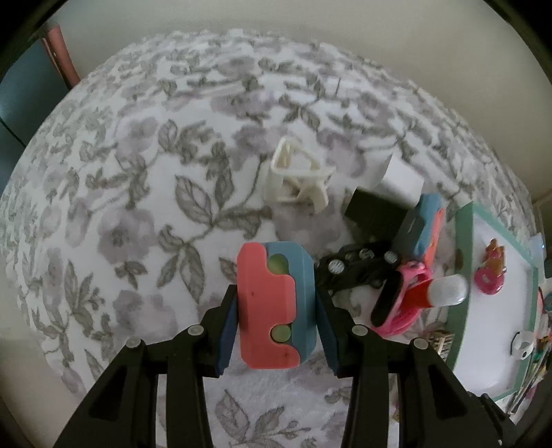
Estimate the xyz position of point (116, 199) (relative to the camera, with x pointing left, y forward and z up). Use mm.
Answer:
(162, 171, 38)

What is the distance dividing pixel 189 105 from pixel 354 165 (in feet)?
0.682

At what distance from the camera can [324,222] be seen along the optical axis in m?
0.175

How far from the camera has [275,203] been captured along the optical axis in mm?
177

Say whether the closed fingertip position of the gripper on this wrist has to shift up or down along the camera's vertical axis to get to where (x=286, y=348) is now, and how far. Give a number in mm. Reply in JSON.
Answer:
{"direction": "down", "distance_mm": 24}

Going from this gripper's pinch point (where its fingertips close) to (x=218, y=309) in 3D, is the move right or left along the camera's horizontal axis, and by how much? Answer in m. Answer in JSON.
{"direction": "left", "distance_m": 0.027}

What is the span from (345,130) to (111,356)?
1.098ft

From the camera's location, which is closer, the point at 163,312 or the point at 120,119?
the point at 163,312

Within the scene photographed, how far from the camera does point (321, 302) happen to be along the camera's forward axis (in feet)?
0.332

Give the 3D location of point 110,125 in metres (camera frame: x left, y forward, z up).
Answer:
(0.235, 0.203, 0.160)

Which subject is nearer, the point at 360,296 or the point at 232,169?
the point at 360,296

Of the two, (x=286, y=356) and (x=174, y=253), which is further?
(x=174, y=253)

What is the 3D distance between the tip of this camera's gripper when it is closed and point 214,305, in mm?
53

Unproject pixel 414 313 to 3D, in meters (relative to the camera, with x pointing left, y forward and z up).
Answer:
(-0.119, 0.145, -0.066)

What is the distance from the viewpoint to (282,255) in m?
0.113

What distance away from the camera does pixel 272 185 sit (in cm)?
15.1

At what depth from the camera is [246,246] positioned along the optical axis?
0.115m

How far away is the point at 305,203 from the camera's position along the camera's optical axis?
17.9cm

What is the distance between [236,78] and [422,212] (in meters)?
0.282

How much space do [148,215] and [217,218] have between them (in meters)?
0.068

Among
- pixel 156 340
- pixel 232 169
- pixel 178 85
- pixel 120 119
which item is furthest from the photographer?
pixel 178 85

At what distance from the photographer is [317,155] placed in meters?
0.195

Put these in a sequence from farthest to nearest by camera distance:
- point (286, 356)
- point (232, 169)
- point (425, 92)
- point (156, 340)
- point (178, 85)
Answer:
point (425, 92) → point (178, 85) → point (232, 169) → point (156, 340) → point (286, 356)

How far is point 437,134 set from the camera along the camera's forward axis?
227 millimetres

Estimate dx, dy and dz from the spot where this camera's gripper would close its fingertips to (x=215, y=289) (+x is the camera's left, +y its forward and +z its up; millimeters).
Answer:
(45, 24, -6)

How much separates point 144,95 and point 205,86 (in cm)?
10.5

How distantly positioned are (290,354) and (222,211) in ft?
0.403
